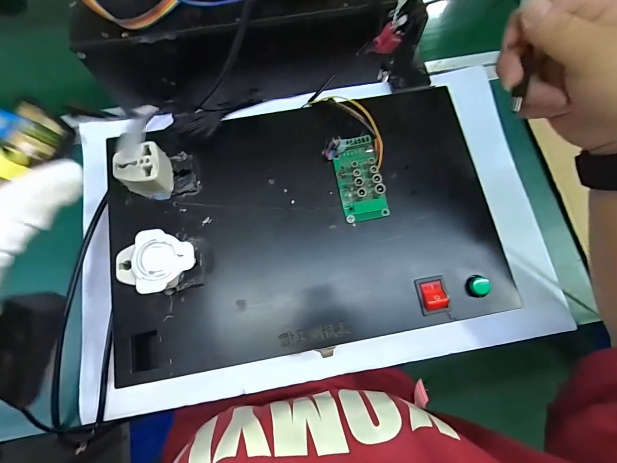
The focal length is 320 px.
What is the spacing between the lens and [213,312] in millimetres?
279

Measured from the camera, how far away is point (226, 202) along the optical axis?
30.5 centimetres

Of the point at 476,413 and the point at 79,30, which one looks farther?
the point at 476,413

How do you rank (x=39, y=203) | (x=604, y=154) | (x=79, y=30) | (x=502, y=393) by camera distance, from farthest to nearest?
(x=502, y=393)
(x=79, y=30)
(x=604, y=154)
(x=39, y=203)

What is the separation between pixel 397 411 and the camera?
25.8 centimetres

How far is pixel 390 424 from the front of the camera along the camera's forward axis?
24.9cm

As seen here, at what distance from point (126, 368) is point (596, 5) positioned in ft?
1.324

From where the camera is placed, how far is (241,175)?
32.3 centimetres

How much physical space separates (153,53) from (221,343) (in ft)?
0.897

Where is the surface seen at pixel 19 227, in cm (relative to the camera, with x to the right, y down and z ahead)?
(-14.5, -0.2, 16.2)

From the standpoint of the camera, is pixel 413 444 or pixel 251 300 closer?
pixel 413 444

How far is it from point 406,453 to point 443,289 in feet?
0.420

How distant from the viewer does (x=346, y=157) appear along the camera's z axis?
1.013 ft

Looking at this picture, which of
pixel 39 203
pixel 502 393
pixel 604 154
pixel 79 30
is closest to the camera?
pixel 39 203

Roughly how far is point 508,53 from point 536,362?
23.70 inches

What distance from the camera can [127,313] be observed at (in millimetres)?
272

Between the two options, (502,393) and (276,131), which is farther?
(502,393)

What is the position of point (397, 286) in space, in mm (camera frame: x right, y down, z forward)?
(77, 48, 281)

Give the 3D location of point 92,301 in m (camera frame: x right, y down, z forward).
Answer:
(-0.221, 0.072, 0.332)

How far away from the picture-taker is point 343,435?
0.821ft

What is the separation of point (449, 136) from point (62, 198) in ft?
1.040

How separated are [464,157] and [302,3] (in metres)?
0.210

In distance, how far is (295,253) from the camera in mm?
290
